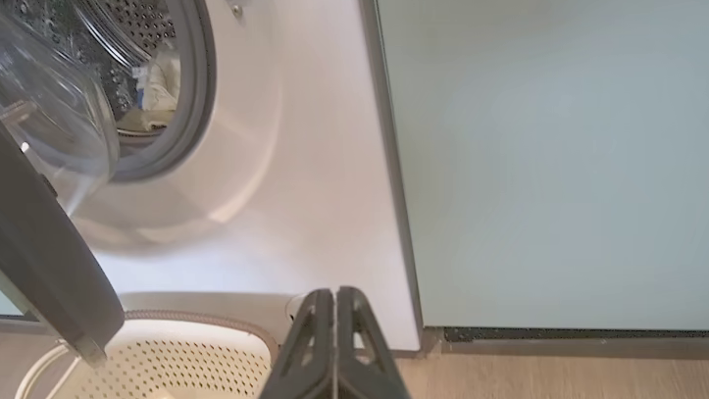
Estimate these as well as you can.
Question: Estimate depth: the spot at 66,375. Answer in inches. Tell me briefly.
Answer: 21.8 in from the camera.

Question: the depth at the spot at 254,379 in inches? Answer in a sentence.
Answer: It's 23.4 in away.

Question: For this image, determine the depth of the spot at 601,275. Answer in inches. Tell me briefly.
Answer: Roughly 19.0 in.

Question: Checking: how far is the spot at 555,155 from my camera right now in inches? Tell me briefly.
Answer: About 16.0 in from the camera.

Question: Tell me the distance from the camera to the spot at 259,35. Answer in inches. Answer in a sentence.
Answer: I'd say 15.7 in.

